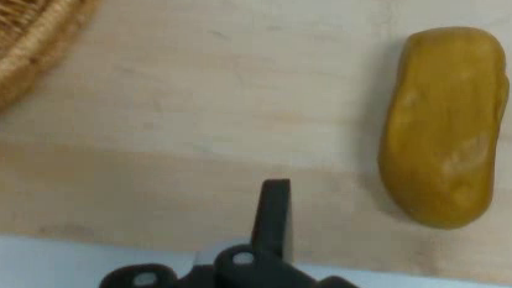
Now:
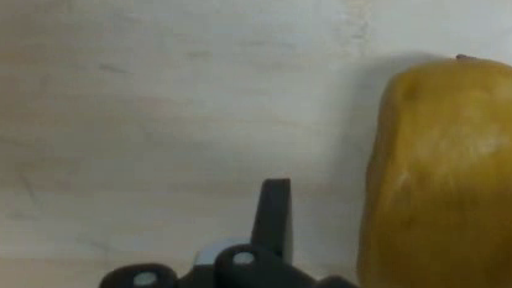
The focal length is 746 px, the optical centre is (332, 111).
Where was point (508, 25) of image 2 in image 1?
[491, 20]
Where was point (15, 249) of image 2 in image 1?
[144, 147]
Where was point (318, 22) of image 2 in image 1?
[359, 12]
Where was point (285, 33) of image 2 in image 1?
[336, 18]
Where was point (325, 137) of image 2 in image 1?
[360, 87]
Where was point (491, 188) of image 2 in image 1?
[468, 101]
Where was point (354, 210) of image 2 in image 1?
[377, 138]
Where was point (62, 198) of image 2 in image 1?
[179, 116]
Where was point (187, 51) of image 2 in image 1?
[269, 26]
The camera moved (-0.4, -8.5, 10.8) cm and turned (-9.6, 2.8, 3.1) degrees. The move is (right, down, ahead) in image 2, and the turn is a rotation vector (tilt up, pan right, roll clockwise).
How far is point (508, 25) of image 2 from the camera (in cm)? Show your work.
In image 1: (491, 20)
Lens distortion: small
Corrected for the turn = (491, 20) rotated by (9.6, -2.8, -3.1) degrees = (450, -117)
Shift in y = -117 - 25 = -142 px
Pixels from centre = -117 - 111 = -228 px
Depth = (focal length × move down - pixels from centre × move ahead) / shift = (746 × (-8.5) - (-228) × 10.8) / (-142) = (-6341 - (-2462.4)) / (-142) = -3878.6 / (-142) = 27.3 cm
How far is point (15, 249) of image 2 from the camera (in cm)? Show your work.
In image 1: (144, 147)
Lens distortion: small
Corrected for the turn = (144, 147) rotated by (9.6, -2.8, -3.1) degrees = (102, 33)
Shift in y = 33 - 249 = -216 px
Pixels from centre = 33 - 111 = -78 px
Depth = (focal length × move down - pixels from centre × move ahead) / shift = (746 × (-8.5) - (-78) × 10.8) / (-216) = (-6341 - (-842.4)) / (-216) = -5498.6 / (-216) = 25.5 cm
